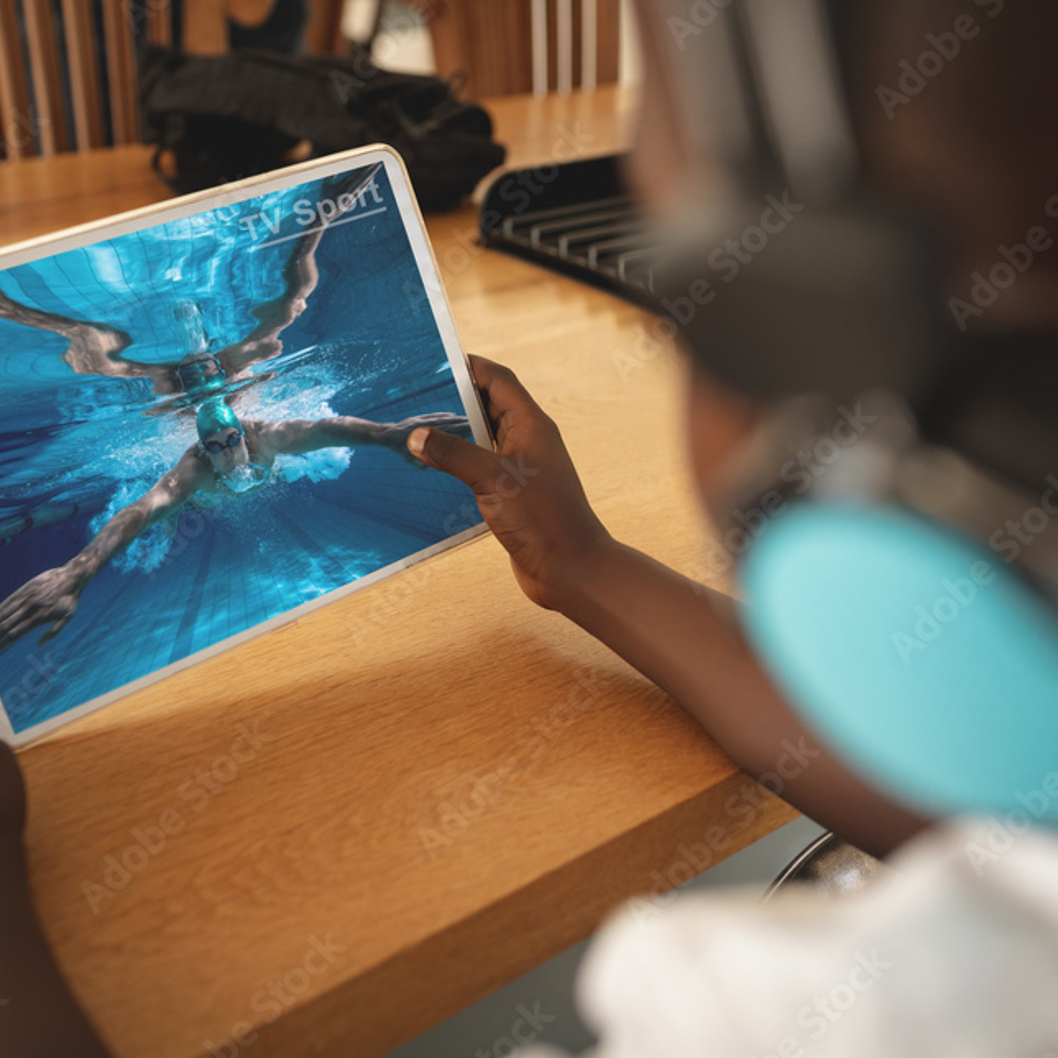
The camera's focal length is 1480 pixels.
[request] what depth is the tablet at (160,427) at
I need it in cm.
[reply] Roughly 58.3 cm
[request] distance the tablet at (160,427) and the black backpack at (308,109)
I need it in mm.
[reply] Roughly 627 mm
